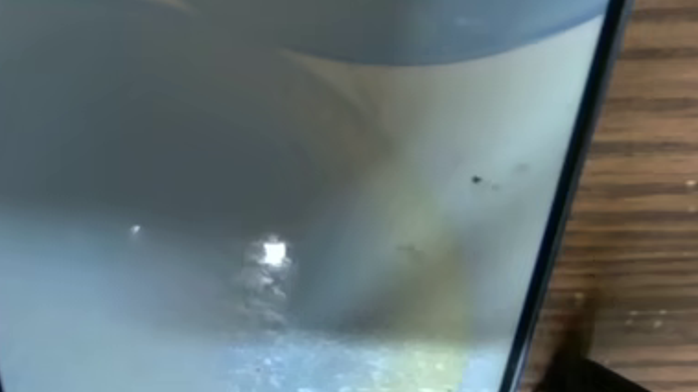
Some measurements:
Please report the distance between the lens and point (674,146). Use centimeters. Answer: 8.2 cm.
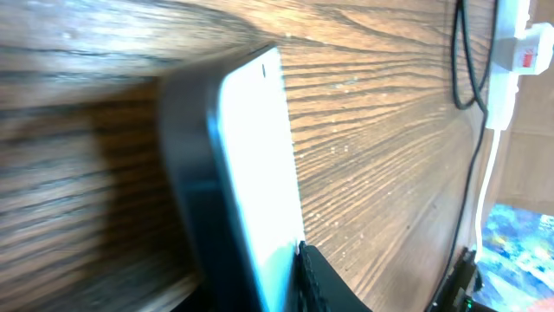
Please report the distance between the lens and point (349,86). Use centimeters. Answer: 14.4 cm.
